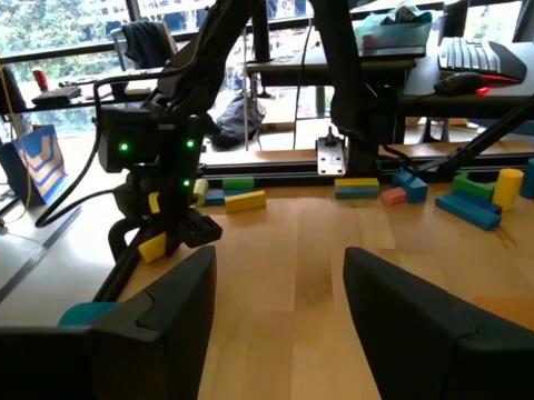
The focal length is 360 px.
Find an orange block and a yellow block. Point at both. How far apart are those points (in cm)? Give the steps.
Orange block: at (394, 195), depth ≈ 60.4 cm
Yellow block: at (250, 200), depth ≈ 64.2 cm
Offset in the image plane ≈ 24.0 cm
Depth offset = 64.2 - 60.4 = 3.8 cm
Straight-line distance = sqrt(offset in the image plane^2 + depth offset^2) = sqrt(24.0^2 + 3.8^2) = 24.3 cm
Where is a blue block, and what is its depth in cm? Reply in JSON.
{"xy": [485, 220], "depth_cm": 52.1}
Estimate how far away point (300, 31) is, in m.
3.122
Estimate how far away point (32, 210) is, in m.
2.643
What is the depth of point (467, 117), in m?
0.844
